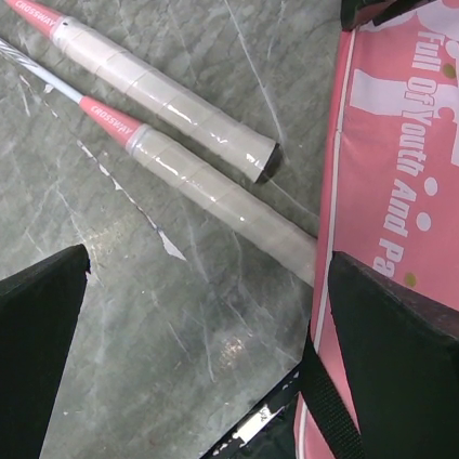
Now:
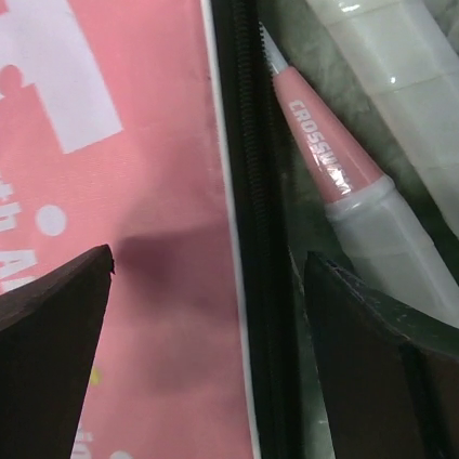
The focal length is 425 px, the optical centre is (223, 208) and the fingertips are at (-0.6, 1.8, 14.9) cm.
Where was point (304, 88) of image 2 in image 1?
[95, 101]
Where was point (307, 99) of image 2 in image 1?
[100, 105]
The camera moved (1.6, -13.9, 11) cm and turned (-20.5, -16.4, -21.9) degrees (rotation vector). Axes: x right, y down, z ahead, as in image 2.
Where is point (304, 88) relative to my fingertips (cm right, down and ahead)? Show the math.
Same point in image 1: (95, 101)
Lens distortion: small
Corrected for the turn = (95, 101) rotated by (20.5, 16.4, 21.9) degrees = (295, -101)
Shift in y = -101 - 88 = -189 px
Pixels from centre = -101 - 208 = -309 px
Depth = (focal length * move down - pixels from centre * move ahead) / shift = (425 * (-13.9) - (-309) * 11) / (-189) = (-5907.5 - (-3399)) / (-189) = -2508.5 / (-189) = 13.3 cm
Right of the camera = (x - centre x) * depth / focal length = (304 - 223) * 13.3 / 425 = 2.5 cm
Down from the camera = (y - centre y) * depth / focal length = (88 - 208) * 13.3 / 425 = -3.8 cm
Offset = (right, down, depth) - fingertips = (2.5, -3.8, 13.3) - (-0.6, 1.8, 14.9) = (3.1, -5.6, -1.6) cm
Between the fingers? no
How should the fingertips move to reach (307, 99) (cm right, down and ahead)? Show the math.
Same point in image 1: (100, 105)
Lens distortion: small
Corrected for the turn = (100, 105) rotated by (20.5, 16.4, 21.9) degrees = (299, -94)
Shift in y = -94 - 99 = -193 px
Pixels from centre = -94 - 208 = -302 px
Depth = (focal length * move down - pixels from centre * move ahead) / shift = (425 * (-13.9) - (-302) * 11) / (-193) = (-5907.5 - (-3322)) / (-193) = -2585.5 / (-193) = 13.4 cm
Right of the camera = (x - centre x) * depth / focal length = (307 - 223) * 13.4 / 425 = 2.6 cm
Down from the camera = (y - centre y) * depth / focal length = (99 - 208) * 13.4 / 425 = -3.4 cm
Offset = (right, down, depth) - fingertips = (2.6, -3.4, 13.4) - (-0.6, 1.8, 14.9) = (3.2, -5.2, -1.5) cm
Between the fingers? no
